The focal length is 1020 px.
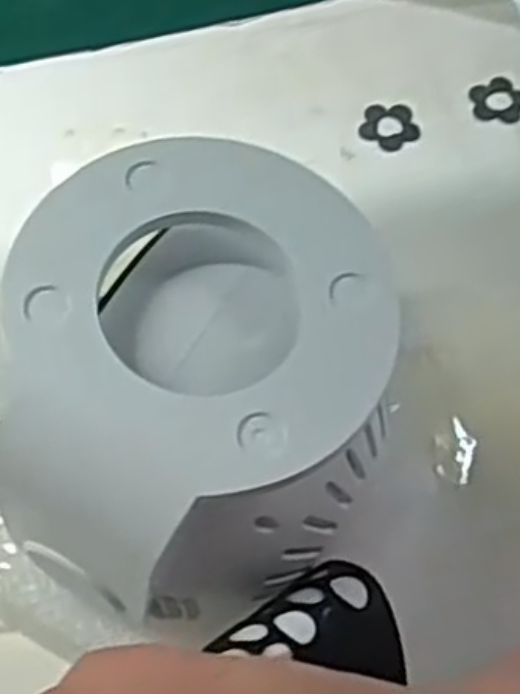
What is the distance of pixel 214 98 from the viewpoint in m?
0.472

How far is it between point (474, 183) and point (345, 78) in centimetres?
8.5

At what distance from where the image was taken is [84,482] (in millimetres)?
237

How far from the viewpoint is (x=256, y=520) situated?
0.257m

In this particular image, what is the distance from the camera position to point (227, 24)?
1.647 feet

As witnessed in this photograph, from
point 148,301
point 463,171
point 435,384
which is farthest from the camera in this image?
point 463,171

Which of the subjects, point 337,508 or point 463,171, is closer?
point 337,508

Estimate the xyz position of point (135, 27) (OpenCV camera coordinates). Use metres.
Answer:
(-0.062, -0.160, 0.505)

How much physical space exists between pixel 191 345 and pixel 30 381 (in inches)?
1.58

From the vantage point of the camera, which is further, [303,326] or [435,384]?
[435,384]

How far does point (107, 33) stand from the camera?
503 mm

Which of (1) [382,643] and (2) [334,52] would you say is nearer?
(1) [382,643]

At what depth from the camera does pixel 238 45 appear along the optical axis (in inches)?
19.38

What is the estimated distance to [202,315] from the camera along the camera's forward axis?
0.252 m

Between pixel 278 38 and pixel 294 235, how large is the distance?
275 millimetres

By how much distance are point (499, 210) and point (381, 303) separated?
21.5cm

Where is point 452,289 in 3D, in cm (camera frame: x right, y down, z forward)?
(7.9, -2.4, 43.1)

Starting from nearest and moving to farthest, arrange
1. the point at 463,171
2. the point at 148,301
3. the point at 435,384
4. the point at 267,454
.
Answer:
the point at 267,454 < the point at 148,301 < the point at 435,384 < the point at 463,171

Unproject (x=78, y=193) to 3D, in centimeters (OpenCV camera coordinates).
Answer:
(-4.5, -3.8, 24.8)

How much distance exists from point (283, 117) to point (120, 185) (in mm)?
229

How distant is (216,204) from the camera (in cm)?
25.4

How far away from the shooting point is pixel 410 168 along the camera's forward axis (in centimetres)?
45.3
